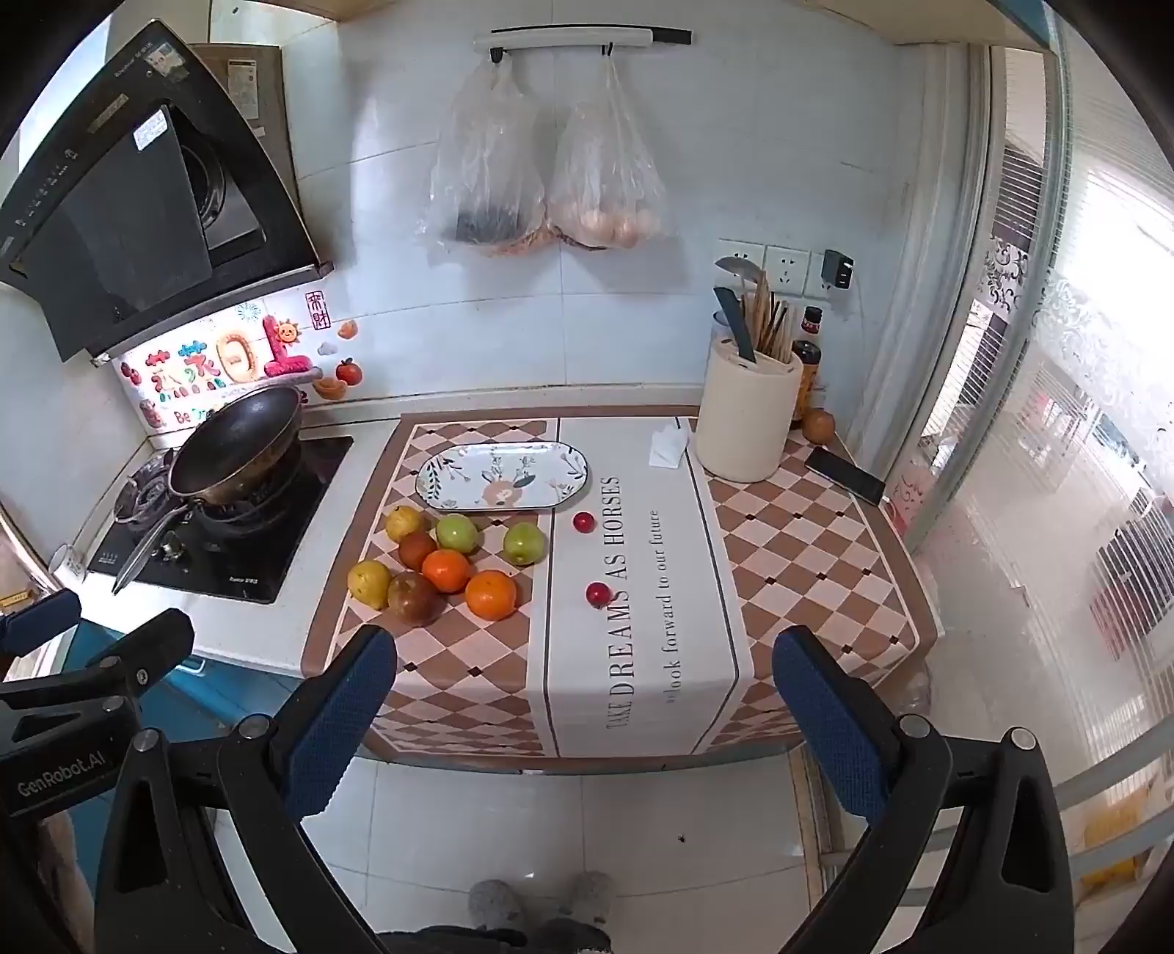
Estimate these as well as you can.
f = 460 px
For the cream utensil holder and the phone, whose distance to the camera is larger?
Answer: the phone
Camera distance of the patterned oval plate?
Answer: 73.7 cm
Okay, and how long is the patterned oval plate?
Answer: 28.3 cm
